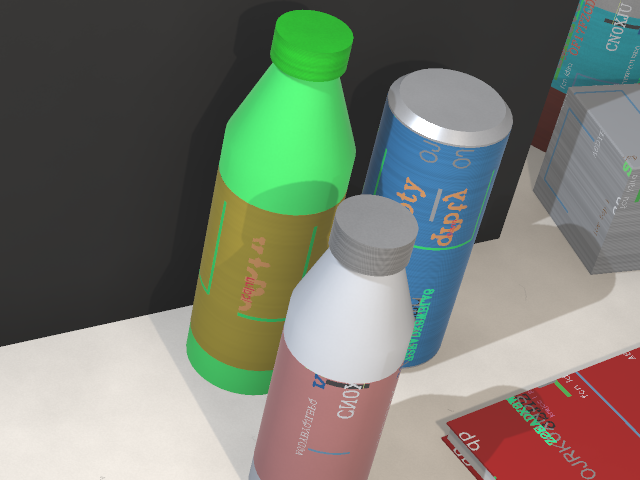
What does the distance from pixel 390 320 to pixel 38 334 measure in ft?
0.619

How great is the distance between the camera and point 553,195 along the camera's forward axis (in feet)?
2.646

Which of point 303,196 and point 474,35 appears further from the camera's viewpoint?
point 474,35

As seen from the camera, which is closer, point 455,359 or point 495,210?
point 455,359

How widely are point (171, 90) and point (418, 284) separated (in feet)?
0.448

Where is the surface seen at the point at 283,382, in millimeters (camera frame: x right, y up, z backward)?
(-14, -54, -579)

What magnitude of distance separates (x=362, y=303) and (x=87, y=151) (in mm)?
141

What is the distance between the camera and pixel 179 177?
65.0cm

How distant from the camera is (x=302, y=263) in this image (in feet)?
2.051

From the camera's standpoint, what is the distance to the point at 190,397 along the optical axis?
0.661m

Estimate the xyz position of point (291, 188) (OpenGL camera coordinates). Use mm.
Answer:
(-11, 20, -597)

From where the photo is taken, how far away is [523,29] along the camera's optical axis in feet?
2.280

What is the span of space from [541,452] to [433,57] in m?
0.179

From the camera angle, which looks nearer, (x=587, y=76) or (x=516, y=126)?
(x=516, y=126)

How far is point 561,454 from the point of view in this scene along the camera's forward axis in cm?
66.2

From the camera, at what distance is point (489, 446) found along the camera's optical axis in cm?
65.7

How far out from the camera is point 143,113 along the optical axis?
0.617 metres
